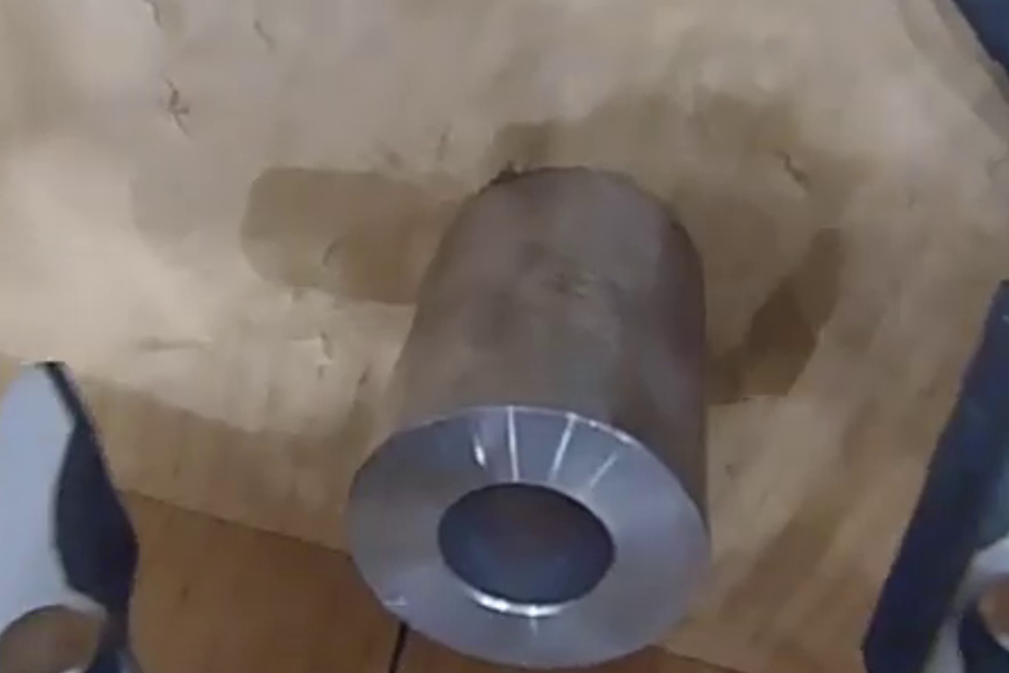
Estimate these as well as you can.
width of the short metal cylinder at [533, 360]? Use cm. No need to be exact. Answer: 4 cm
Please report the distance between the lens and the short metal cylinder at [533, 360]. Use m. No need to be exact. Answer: 0.12 m
